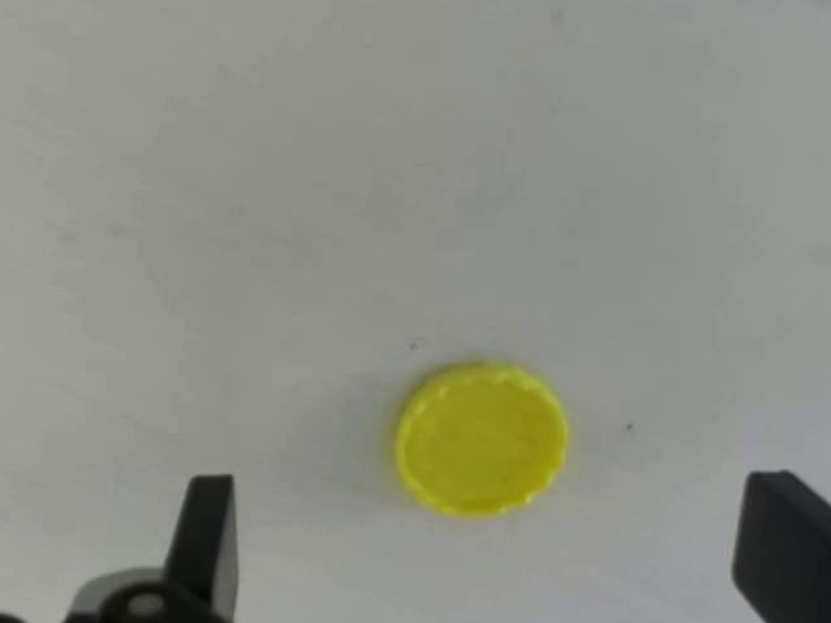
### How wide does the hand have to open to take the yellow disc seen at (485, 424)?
32 millimetres.

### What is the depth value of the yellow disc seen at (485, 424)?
171 millimetres.

